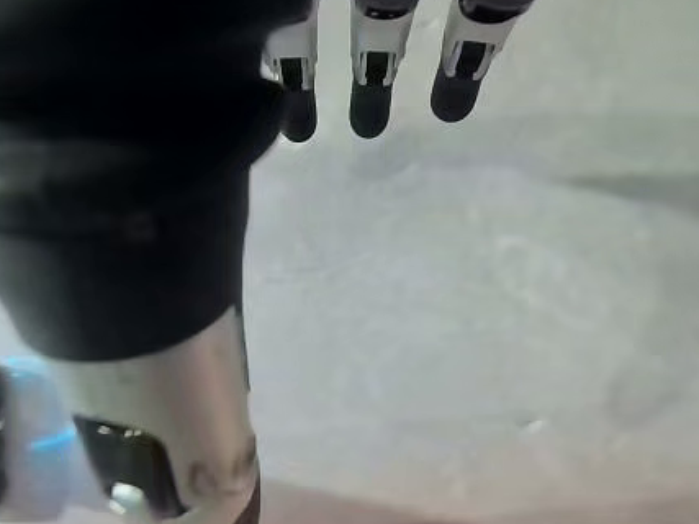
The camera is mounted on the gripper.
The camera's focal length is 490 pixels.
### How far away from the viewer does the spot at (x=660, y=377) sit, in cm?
19.8 centimeters

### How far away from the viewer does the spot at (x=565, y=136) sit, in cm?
19.4 centimeters

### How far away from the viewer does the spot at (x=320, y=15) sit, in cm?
18.8 centimeters

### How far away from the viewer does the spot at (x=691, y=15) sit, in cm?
19.3 centimeters

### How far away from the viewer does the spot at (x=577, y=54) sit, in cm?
19.3 centimeters

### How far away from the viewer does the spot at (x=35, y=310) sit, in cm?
5.3 centimeters

